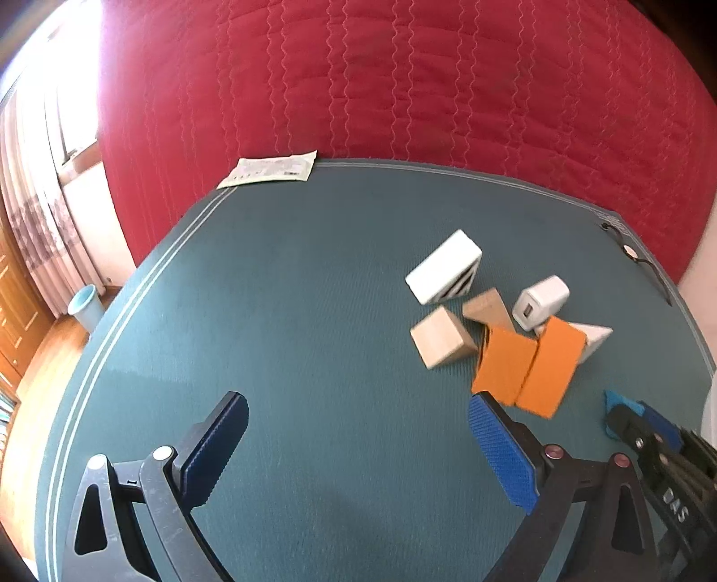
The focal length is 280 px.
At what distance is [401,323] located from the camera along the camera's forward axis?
7.32 inches

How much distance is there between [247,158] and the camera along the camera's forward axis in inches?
16.21

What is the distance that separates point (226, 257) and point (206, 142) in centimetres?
34.5

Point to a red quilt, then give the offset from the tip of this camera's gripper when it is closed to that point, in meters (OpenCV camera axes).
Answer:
[403, 80], offset (0.068, -0.391, 0.176)

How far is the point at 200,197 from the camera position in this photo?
464mm

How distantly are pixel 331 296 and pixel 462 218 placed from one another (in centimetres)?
18.2

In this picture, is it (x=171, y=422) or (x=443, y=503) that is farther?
(x=171, y=422)

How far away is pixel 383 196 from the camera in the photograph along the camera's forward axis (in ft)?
1.02

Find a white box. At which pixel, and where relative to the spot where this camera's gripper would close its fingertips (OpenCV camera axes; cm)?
(443,268), offset (6.0, -6.7, 5.9)

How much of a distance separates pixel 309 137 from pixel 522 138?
364mm

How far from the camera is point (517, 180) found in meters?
0.38

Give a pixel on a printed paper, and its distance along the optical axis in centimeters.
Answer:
(268, 172), 36.3 centimeters

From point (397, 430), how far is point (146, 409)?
165 mm

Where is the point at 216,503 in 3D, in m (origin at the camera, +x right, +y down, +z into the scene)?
(-0.076, 0.101, 0.106)

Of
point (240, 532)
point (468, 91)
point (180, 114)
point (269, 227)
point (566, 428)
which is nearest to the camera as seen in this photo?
point (240, 532)

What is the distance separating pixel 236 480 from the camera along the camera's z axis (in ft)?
0.38

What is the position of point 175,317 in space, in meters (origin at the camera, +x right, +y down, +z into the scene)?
(-0.150, 0.003, 0.190)

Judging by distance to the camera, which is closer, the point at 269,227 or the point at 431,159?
the point at 269,227

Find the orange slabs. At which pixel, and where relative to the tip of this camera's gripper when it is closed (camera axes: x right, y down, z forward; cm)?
(524, 366), offset (9.7, -0.4, 0.8)

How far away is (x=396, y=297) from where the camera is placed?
20.2 centimetres

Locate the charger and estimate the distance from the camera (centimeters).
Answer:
[540, 302], 15.9 centimeters

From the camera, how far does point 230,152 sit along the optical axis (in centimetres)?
40.3

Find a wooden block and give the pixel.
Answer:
(442,340)
